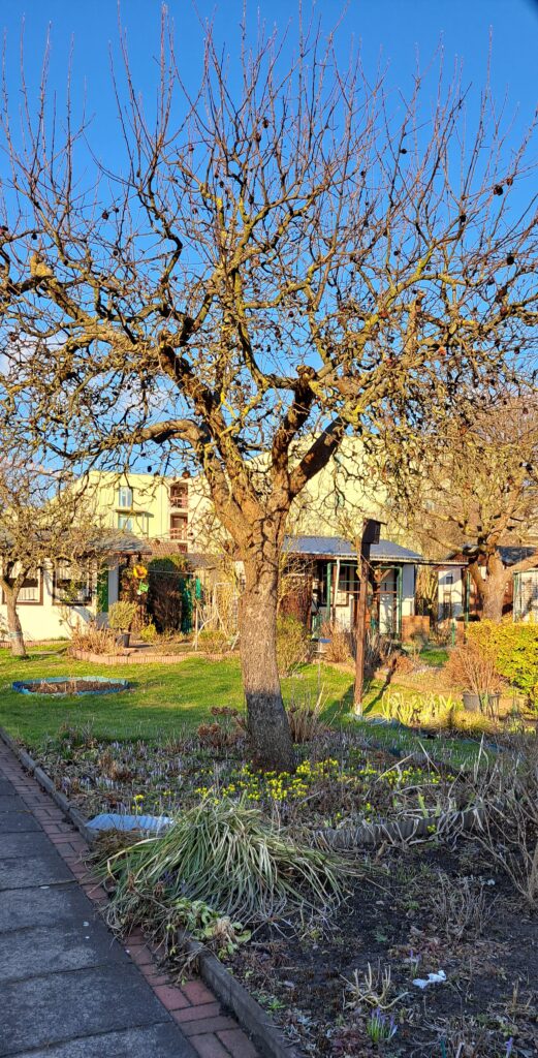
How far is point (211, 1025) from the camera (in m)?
3.148
